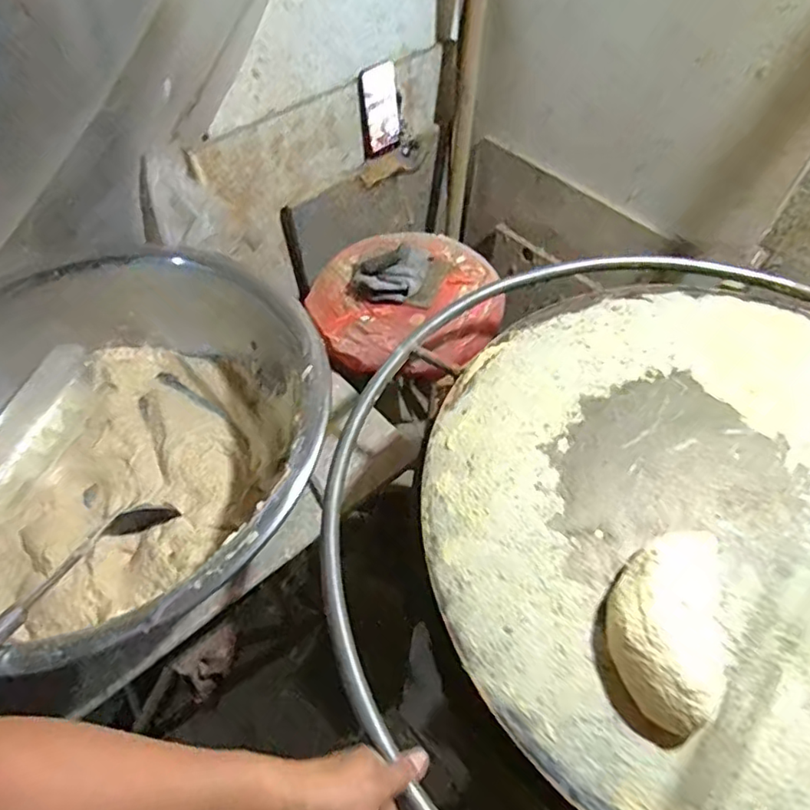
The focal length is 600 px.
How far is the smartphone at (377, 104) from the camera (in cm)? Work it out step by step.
Opposite edges: (376, 63), (384, 154)
True size parallel to the image plane ≈ 17.4 cm
Size in pixels = √((384 − 376)² + (154 − 63)²) = 91 px
Distance from the camera = focal length × true size / size in pixels = 600 × 17.4 / 91 = 114.7 cm
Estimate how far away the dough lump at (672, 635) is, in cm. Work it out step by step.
Opposite edges: (668, 532), (683, 739)
True size parallel to the image plane ≈ 17.8 cm
Size in pixels = √((683 − 668)² + (739 − 532)²) = 208 px
Distance from the camera = focal length × true size / size in pixels = 600 × 17.8 / 208 = 51.3 cm
